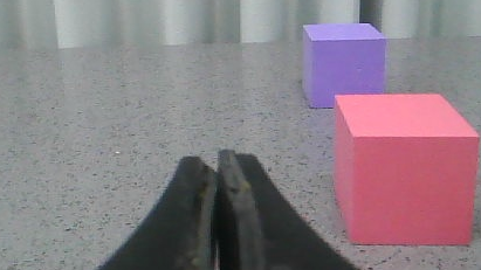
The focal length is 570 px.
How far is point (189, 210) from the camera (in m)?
0.094
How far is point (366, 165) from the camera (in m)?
0.284
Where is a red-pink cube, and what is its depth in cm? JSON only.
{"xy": [405, 147], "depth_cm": 28.0}
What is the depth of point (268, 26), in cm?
71.9
